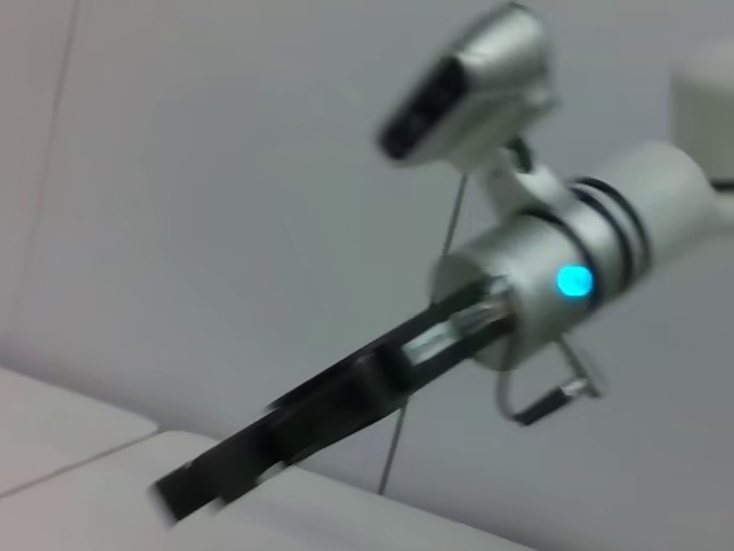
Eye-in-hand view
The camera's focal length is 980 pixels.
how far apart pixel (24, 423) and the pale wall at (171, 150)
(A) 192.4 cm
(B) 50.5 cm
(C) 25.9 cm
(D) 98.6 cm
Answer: (C)
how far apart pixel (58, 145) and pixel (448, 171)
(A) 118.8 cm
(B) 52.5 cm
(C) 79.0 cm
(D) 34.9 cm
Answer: (D)
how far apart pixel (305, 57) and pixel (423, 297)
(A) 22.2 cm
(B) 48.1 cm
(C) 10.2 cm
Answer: (A)
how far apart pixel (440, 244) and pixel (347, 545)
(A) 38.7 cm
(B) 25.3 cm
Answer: (B)
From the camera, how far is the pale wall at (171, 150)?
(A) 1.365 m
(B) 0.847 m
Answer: (B)
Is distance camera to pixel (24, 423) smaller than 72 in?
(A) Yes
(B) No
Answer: (A)
